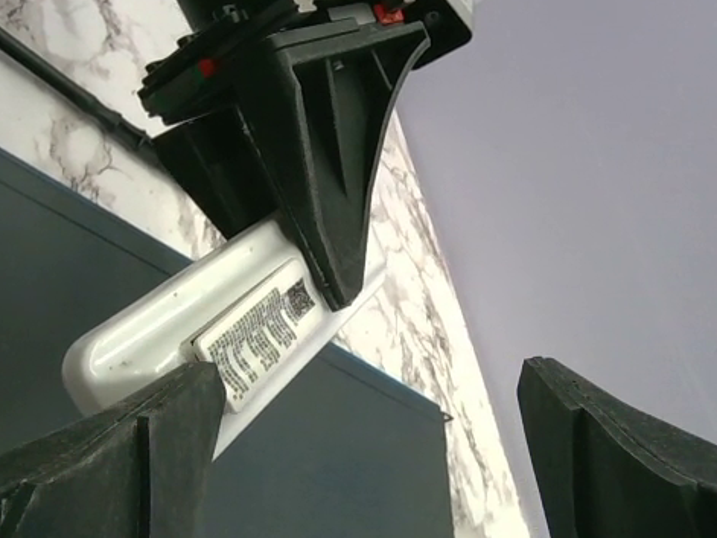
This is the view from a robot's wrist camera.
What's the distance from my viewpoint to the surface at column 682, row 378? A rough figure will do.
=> The depth is 25 in.
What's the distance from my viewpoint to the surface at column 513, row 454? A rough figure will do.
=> The depth is 29 in.
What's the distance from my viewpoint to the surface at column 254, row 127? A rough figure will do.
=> The depth is 7 in.
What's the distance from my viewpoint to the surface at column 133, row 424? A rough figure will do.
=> The depth is 4 in.
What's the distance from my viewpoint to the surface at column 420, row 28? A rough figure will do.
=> The depth is 10 in.
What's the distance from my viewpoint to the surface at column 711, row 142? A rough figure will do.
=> The depth is 25 in.
